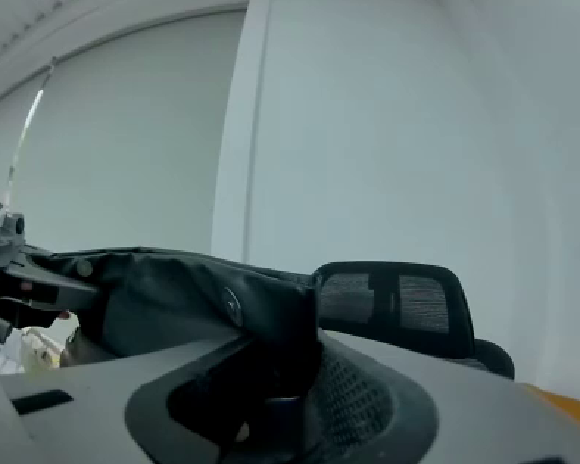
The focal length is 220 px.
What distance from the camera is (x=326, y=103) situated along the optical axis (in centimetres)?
67.5

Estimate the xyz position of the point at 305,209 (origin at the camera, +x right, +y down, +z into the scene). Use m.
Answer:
(0.045, -0.063, 0.638)

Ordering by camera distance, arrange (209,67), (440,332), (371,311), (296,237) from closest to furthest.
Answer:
(440,332) < (371,311) < (296,237) < (209,67)

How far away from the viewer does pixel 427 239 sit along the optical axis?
0.618 meters

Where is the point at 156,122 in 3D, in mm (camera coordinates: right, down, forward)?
(-659, -535, 925)

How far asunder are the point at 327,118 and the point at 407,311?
600 millimetres

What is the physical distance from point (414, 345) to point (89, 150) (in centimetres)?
160.5

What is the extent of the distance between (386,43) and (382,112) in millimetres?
386

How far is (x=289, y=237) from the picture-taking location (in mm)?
630

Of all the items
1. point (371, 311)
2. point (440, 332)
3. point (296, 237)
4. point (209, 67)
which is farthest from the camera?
point (209, 67)

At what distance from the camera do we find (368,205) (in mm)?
635

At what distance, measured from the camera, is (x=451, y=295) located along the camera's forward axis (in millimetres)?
362

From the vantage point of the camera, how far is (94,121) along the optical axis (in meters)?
0.935

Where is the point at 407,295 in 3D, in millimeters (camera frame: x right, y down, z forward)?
(247, 135, 435)

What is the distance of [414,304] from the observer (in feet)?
1.377

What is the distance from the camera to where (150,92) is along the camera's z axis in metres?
0.941

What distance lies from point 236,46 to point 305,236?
1113mm

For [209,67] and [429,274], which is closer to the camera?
[429,274]

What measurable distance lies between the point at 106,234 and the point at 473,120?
5.450 feet

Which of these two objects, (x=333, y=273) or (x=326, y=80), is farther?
(x=326, y=80)

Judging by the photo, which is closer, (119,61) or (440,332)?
(440,332)

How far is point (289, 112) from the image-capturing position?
672 millimetres

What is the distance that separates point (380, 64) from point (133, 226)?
1.246 m
